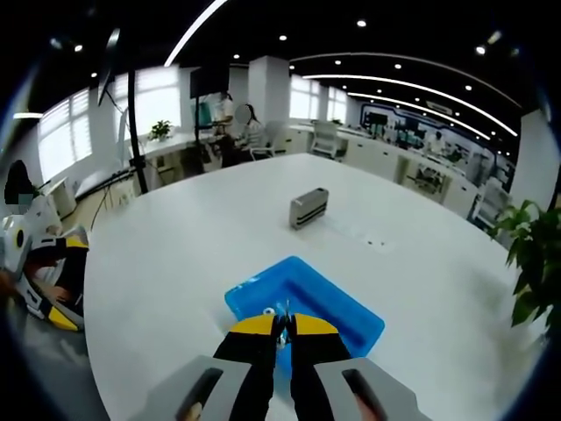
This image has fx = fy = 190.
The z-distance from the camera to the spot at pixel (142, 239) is 0.35m.
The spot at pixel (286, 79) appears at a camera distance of 3.35m.
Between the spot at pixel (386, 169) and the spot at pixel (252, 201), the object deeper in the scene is the spot at pixel (386, 169).
